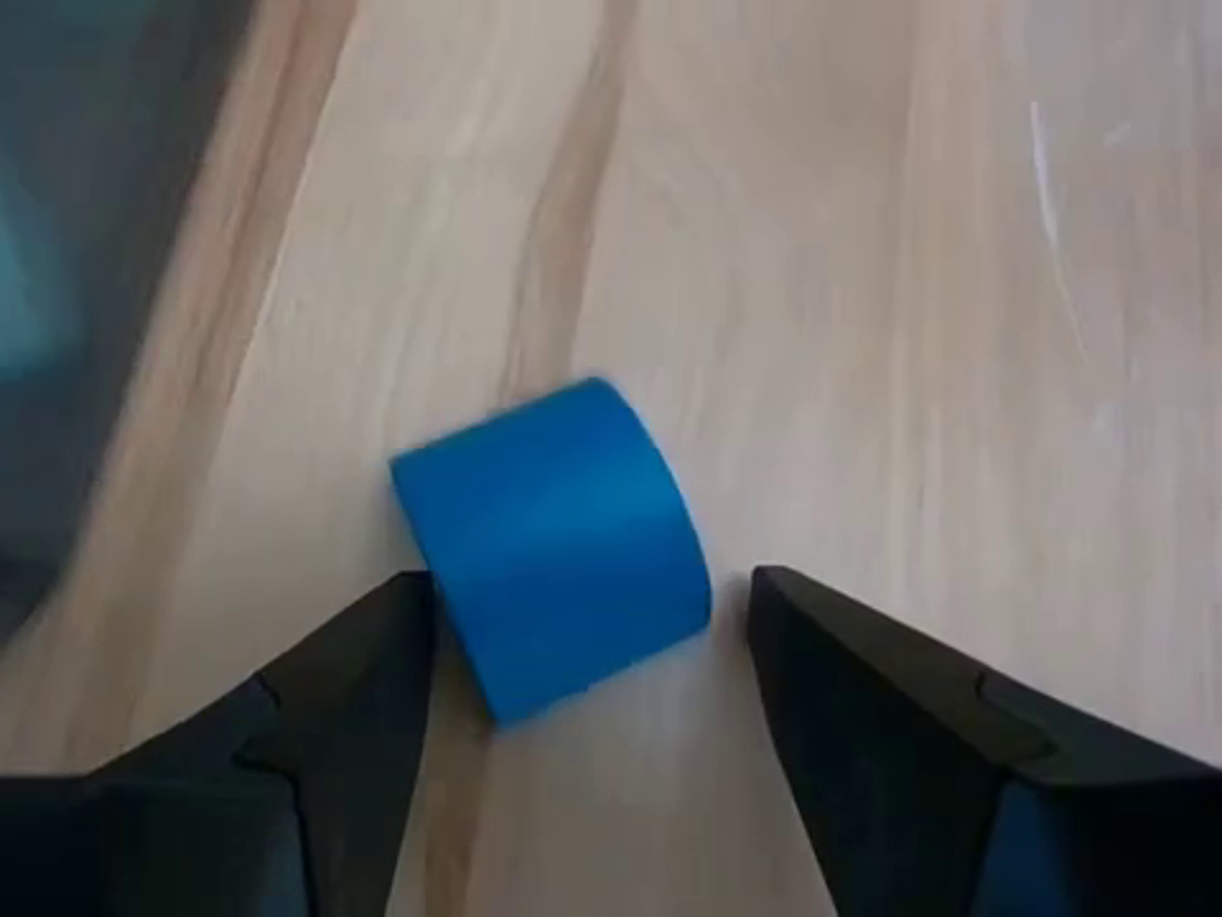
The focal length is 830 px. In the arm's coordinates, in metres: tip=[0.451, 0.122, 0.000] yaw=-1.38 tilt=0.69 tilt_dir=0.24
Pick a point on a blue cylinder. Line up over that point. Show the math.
Blue cylinder: pixel (553, 546)
Spot straight below the gripper: (592, 602)
Offset right in the picture: about -0.005 m
Offset up in the picture: about 0.004 m
Picture right, in the arm's axes = (cos(yaw), sin(yaw)) = (cos(-1.38), sin(-1.38)) = (0.190, -0.982)
Picture up, in the arm's axes = (-sin(yaw), cos(yaw)) = (0.982, 0.190)
Move = offset right * picture right + offset up * picture up = -0.005 * (0.190, -0.982) + 0.004 * (0.982, 0.190) = (0.003, 0.006) m
New position = tip + move = (0.451, 0.122) + (0.003, 0.006) = (0.454, 0.128) m
Length of the move = sqrt(0.003^2 + 0.006^2) = 0.007 m
Lined up before moving (within 0.02 m)? 0.007 < 0.02, so yes
